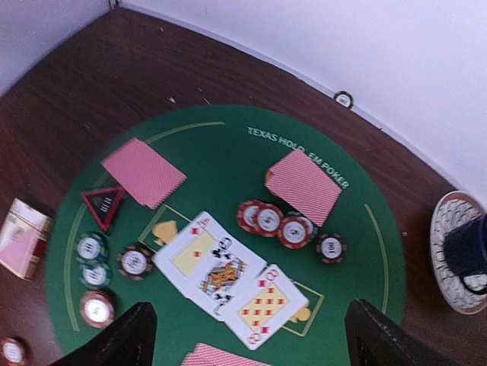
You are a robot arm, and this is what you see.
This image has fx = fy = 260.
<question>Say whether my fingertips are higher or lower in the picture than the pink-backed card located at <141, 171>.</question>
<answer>lower</answer>
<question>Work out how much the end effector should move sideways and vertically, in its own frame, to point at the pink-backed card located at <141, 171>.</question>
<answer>0.14 m to the left, 0.03 m down</answer>
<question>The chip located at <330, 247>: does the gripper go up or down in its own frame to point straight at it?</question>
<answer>down</answer>
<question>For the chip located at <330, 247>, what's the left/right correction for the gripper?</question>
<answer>0.10 m to the right</answer>
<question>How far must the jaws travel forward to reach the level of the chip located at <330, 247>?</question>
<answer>0.18 m</answer>
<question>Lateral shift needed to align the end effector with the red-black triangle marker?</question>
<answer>0.18 m to the left</answer>
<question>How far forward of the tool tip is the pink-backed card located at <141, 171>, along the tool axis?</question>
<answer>0.23 m</answer>
